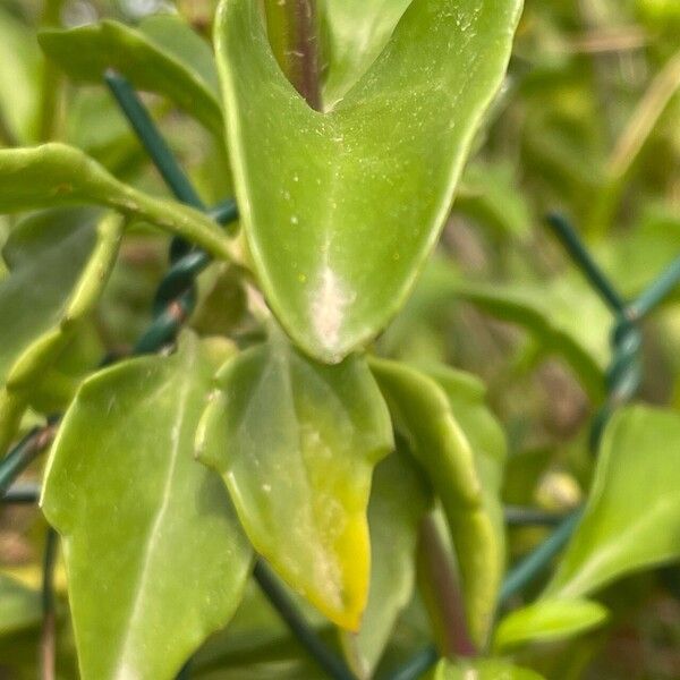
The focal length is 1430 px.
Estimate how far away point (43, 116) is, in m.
0.173
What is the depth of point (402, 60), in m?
0.107
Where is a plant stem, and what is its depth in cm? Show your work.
Location: (442, 593)
Edges: (423, 520), (459, 655)
Size in pixels = √((459 − 423)² + (655 − 520)²) = 140 px
Actual size ≈ 1.3 cm
Distance from the camera = focal length × actual size / size in pixels = 1430 × 1.3 / 140 = 13.3 cm
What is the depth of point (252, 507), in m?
0.108
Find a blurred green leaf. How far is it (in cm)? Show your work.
Location: (302, 466)
Edges: (274, 330), (342, 627)
Size in pixels = √((342 − 274)² + (627 − 330)²) = 305 px
Actual size ≈ 2.4 cm
Distance from the camera = focal length × actual size / size in pixels = 1430 × 2.4 / 305 = 11.3 cm
